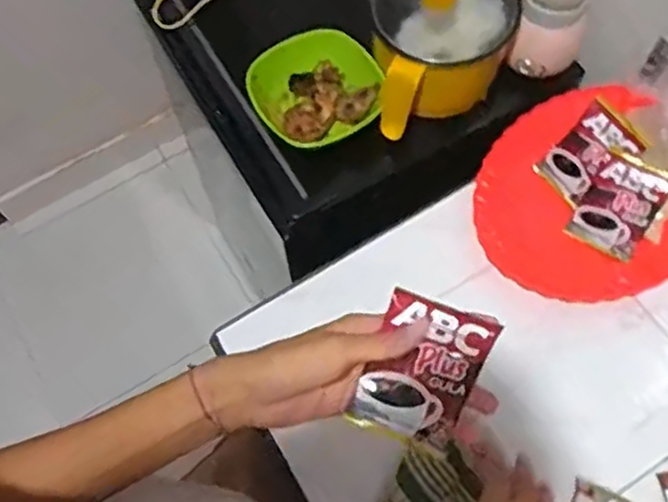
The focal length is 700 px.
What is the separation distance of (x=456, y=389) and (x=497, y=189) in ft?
1.148

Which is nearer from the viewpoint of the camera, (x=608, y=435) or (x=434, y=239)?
(x=608, y=435)

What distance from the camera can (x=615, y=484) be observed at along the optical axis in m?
0.662

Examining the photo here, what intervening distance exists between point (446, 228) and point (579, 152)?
0.533 feet

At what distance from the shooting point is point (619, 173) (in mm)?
715

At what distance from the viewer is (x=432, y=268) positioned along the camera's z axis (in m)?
0.742

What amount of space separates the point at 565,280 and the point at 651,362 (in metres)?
0.114

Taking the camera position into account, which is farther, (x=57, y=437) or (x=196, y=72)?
(x=196, y=72)

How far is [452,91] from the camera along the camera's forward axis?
83.3cm

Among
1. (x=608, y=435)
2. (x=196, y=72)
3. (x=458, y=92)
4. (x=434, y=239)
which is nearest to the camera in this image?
(x=608, y=435)

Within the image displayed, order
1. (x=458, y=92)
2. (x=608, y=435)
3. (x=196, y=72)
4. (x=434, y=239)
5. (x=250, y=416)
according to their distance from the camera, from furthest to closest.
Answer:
(x=196, y=72) → (x=458, y=92) → (x=434, y=239) → (x=608, y=435) → (x=250, y=416)

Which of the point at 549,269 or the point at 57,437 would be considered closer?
the point at 57,437

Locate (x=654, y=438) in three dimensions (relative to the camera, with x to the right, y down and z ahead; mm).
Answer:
(307, 179, 680)

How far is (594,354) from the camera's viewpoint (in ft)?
2.325

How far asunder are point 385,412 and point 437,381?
41 mm

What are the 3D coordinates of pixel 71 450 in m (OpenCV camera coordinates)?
(-0.172, 0.130, 0.454)

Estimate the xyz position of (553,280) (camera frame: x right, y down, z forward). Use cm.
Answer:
(22.7, 3.0, 72.8)

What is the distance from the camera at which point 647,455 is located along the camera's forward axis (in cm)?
67.4

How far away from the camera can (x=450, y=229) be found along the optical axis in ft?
2.472

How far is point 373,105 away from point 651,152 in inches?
11.98

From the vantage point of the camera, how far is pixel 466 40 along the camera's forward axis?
85.0cm

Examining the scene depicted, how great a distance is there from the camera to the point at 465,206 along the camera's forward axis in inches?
29.87

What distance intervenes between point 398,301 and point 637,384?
0.362 metres
